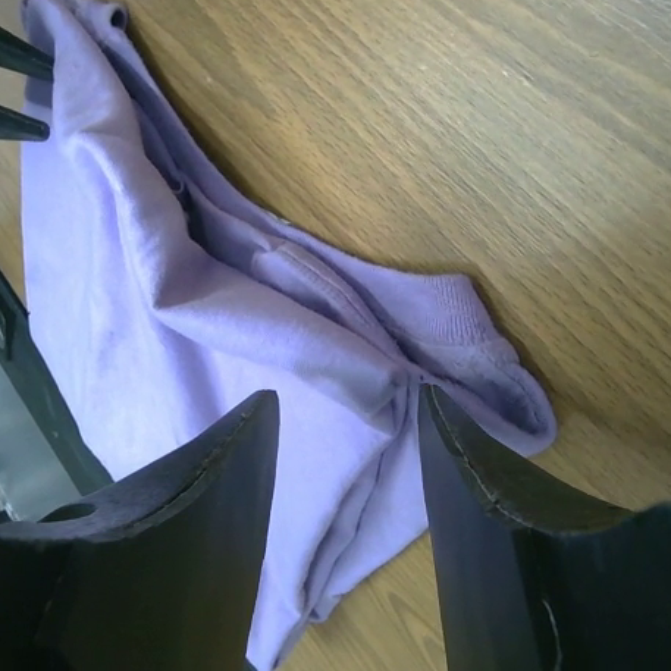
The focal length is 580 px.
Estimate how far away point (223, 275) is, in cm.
20.7
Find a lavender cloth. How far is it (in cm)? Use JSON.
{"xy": [179, 300], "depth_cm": 19.3}
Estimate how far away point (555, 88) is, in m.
0.128
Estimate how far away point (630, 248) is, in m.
0.129
